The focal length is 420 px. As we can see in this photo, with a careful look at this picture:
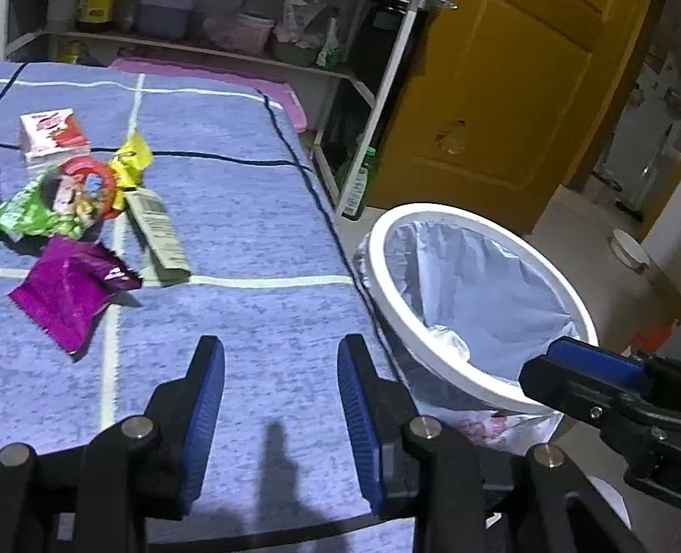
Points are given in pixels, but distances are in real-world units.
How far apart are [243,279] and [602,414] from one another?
0.21m

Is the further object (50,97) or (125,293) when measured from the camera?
(50,97)

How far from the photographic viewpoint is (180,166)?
1.064 ft

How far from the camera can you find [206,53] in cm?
103.2

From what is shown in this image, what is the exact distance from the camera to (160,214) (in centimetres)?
25.2

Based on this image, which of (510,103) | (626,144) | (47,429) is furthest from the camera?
(626,144)

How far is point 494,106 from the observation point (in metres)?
1.25

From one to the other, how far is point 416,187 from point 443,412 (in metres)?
1.19

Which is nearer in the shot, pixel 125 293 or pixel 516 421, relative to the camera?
pixel 125 293

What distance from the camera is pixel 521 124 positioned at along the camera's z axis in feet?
4.31

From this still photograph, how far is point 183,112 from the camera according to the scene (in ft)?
1.30

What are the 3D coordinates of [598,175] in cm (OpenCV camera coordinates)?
(194.1, -68.2, 263.4)

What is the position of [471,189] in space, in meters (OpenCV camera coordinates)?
(0.481, -0.306, 1.457)

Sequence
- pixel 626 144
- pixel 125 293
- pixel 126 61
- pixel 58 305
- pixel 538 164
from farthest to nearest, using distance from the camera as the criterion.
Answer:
pixel 626 144 → pixel 538 164 → pixel 126 61 → pixel 125 293 → pixel 58 305

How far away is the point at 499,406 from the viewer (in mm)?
265

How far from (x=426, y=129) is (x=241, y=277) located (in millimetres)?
1145

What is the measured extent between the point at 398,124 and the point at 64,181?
114.0cm

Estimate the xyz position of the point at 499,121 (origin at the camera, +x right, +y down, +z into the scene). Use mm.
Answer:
(553, -507, 1285)

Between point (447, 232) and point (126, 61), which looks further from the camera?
point (126, 61)

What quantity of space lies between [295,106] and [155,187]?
33.23 inches

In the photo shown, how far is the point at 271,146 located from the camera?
40.5 cm

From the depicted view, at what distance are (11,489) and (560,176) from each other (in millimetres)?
1810

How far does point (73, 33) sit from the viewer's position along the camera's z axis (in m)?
0.88
